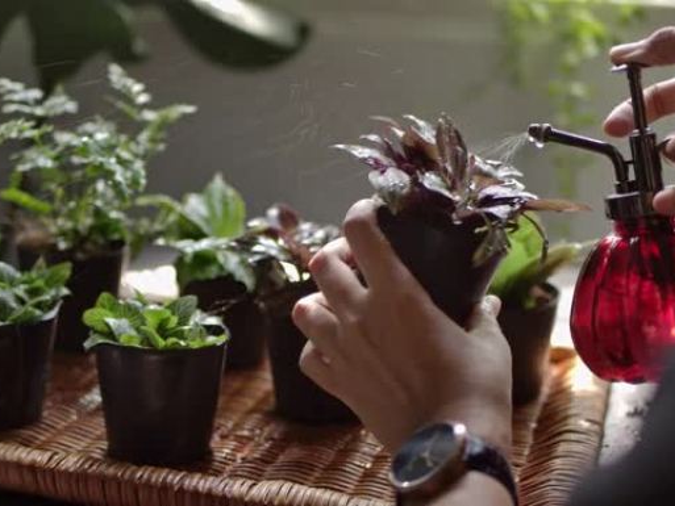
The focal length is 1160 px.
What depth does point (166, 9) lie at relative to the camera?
110 centimetres

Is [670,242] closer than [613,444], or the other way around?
[670,242]

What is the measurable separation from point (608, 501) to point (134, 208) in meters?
0.69

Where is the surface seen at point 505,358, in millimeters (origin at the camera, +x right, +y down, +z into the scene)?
(91, 57, 629)

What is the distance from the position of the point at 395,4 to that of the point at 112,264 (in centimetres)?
45

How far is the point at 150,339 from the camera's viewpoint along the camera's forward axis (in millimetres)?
820

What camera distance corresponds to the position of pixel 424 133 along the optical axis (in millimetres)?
723

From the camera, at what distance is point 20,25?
1.05 meters

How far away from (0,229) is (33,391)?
0.23m

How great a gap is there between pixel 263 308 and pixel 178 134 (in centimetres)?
20

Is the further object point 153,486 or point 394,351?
point 153,486

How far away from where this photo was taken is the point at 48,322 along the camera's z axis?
2.89ft

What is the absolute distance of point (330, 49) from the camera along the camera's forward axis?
3.42ft

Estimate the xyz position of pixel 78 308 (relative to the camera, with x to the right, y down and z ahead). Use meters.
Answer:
(-0.23, 0.05, 1.03)

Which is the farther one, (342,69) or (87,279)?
(87,279)

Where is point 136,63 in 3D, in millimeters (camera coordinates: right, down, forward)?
(-186, -175, 1075)

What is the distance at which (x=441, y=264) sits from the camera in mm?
675

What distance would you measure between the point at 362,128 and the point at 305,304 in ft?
0.48

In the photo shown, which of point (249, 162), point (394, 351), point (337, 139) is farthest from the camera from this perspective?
point (249, 162)

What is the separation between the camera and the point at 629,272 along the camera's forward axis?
698 millimetres

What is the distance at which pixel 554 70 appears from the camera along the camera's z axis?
1.39m

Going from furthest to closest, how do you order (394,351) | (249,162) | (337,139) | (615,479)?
(249,162) → (337,139) → (394,351) → (615,479)

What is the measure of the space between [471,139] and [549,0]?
2.44ft
